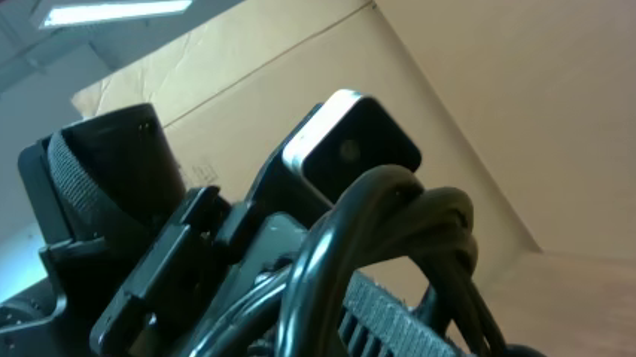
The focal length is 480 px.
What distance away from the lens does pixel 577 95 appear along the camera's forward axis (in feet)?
2.269

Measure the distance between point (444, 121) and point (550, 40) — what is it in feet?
1.379

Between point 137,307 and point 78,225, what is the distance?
8.9 centimetres

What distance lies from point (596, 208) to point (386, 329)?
81.4 centimetres

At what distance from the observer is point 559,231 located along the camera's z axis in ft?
3.079

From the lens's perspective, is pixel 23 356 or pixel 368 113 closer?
pixel 368 113

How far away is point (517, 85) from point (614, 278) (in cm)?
35.3

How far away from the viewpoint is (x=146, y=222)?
21.8 centimetres

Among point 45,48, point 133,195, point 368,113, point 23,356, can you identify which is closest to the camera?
point 368,113

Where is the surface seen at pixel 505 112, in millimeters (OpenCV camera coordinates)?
(332, -118, 859)

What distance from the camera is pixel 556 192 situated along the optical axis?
2.859ft

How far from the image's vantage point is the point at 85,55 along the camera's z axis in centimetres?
339.6

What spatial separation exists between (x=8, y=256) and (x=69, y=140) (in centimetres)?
361.0

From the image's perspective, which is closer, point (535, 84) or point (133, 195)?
point (133, 195)

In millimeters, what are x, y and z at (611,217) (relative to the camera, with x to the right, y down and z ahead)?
(473, 63, 785)

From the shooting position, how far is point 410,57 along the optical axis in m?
1.078

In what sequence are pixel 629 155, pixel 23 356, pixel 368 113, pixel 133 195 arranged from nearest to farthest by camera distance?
1. pixel 368 113
2. pixel 133 195
3. pixel 23 356
4. pixel 629 155

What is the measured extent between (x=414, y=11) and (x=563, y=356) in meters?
0.629

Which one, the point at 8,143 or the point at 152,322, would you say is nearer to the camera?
the point at 152,322

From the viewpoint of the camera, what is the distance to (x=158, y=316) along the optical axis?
0.151 meters

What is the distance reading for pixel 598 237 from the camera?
845mm

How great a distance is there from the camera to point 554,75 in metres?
0.703

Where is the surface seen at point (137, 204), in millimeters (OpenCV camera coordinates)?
(-81, 12, 217)
